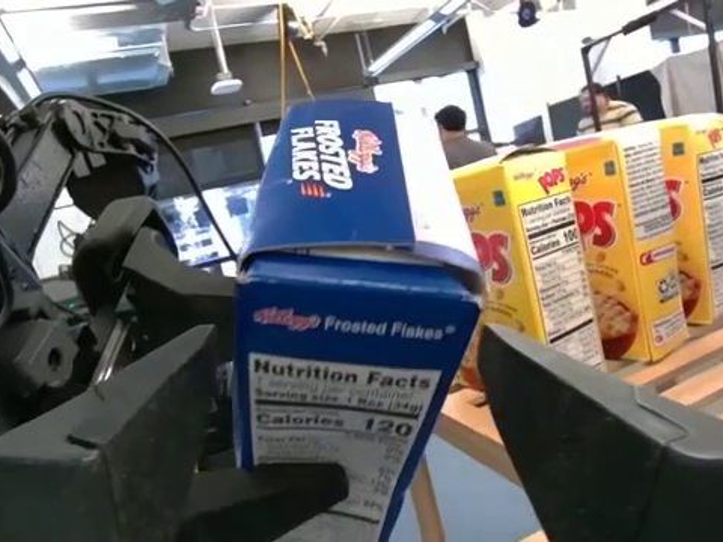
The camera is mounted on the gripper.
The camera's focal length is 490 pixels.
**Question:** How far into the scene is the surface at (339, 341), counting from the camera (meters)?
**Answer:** 0.08 meters

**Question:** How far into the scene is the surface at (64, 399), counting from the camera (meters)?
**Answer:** 0.15 meters

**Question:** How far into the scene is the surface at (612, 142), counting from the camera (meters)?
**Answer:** 0.26 meters

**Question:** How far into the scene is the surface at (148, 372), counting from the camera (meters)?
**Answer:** 0.08 meters

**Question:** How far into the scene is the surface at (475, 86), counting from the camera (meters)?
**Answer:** 4.83 meters

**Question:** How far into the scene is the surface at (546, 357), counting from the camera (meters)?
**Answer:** 0.09 meters

